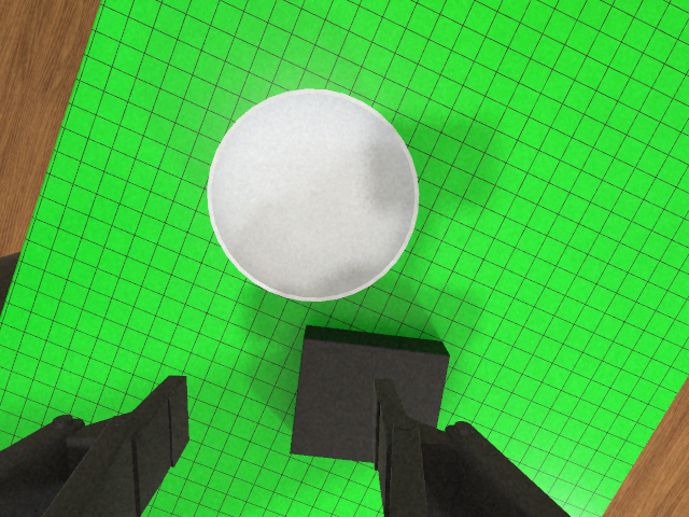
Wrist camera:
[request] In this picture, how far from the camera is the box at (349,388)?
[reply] roughly 388 millimeters
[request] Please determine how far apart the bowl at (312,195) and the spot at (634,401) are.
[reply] roughly 330 millimeters
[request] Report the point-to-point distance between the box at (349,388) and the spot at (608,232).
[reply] roughly 244 millimeters
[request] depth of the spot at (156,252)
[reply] roughly 397 millimeters
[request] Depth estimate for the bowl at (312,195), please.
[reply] roughly 385 millimeters
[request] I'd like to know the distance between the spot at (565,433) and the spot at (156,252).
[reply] roughly 383 millimeters
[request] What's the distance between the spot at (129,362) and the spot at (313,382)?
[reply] roughly 160 millimeters
